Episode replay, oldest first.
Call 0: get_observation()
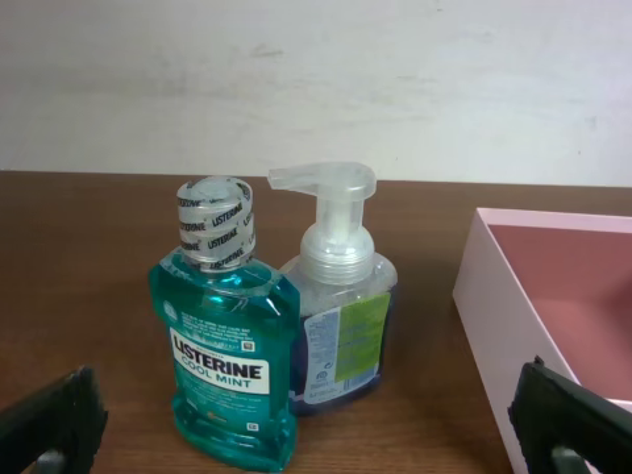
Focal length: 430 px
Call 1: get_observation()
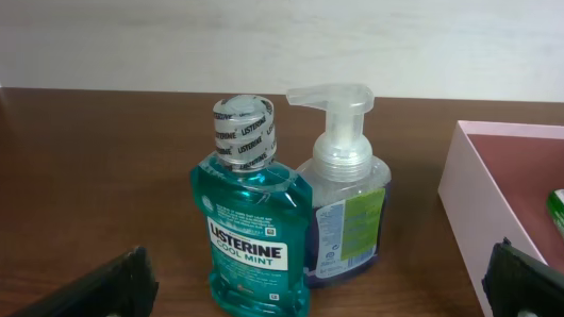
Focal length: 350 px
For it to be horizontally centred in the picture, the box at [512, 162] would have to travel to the left.
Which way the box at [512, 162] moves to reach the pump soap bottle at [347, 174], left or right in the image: left.
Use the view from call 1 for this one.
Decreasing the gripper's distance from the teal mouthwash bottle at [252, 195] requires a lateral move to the left.
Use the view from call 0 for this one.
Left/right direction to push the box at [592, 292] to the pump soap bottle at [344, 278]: left.
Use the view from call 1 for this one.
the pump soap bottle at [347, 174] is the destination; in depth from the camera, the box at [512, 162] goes closer
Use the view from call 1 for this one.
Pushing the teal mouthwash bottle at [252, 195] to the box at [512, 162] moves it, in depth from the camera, farther
